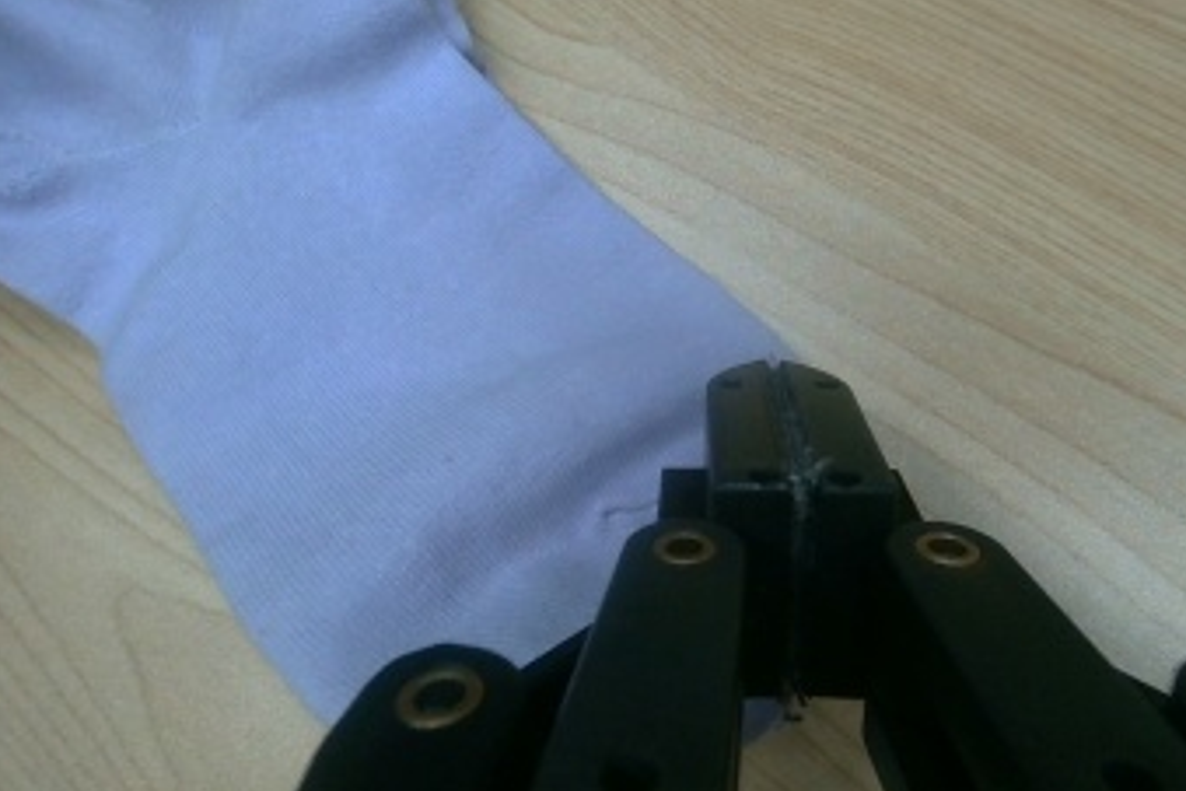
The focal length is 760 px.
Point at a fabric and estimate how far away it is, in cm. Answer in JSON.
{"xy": [411, 344], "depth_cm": 12.9}
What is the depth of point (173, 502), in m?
0.125
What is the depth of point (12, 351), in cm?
13.4
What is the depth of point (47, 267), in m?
0.136
